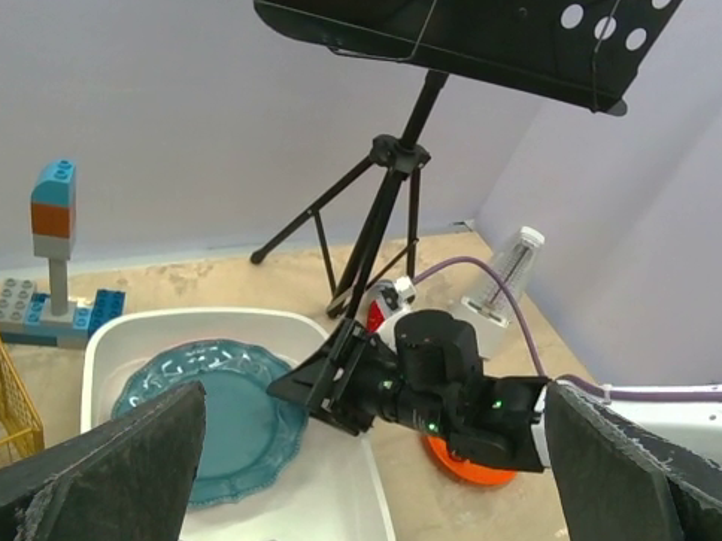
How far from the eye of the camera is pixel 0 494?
0.083 metres

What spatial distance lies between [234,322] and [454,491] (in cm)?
34.3

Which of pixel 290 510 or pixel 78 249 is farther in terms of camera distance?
pixel 78 249

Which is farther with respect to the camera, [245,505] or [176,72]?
[176,72]

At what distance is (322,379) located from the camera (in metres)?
0.574

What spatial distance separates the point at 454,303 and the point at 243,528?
462 millimetres

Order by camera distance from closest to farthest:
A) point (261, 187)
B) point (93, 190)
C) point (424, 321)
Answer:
point (424, 321) < point (93, 190) < point (261, 187)

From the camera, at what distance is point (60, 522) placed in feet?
0.283

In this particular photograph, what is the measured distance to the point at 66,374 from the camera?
0.668m

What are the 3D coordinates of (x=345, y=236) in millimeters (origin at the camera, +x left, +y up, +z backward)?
(25, 57, -1001)

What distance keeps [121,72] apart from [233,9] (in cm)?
13.9

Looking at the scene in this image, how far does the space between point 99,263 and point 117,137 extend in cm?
18.1

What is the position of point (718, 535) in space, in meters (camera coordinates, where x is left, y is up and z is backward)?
(-0.042, -0.032, -0.064)

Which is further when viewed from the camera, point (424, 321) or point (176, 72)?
point (176, 72)

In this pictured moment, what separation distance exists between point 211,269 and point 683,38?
74.1 cm

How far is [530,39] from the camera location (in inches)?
21.31

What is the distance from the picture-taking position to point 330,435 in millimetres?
682

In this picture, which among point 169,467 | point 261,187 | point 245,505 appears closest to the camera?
point 169,467

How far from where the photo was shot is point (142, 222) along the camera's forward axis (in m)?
0.805

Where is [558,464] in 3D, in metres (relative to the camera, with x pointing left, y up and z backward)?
(-0.046, -0.045, -0.130)

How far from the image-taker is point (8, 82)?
61.5cm

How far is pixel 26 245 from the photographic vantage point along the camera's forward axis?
0.750m

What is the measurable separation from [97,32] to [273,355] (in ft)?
1.308
